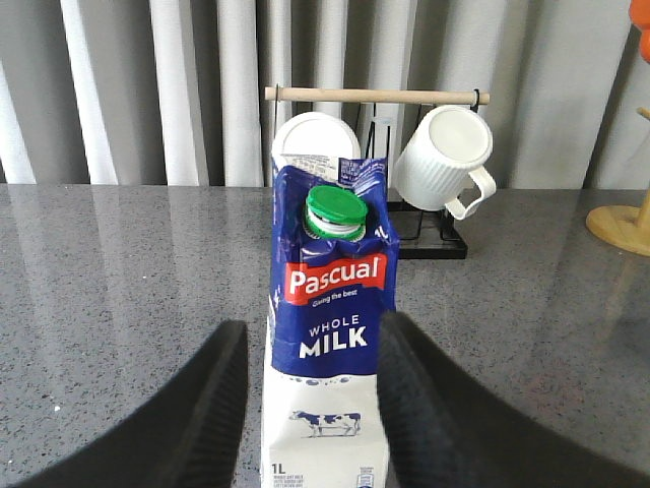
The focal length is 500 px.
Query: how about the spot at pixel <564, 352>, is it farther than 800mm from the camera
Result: No
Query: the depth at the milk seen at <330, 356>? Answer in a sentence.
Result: The camera is separated from the milk seen at <330, 356> by 244mm.
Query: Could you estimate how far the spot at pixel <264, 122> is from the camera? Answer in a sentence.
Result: The distance between the lens and the spot at pixel <264, 122> is 693mm.
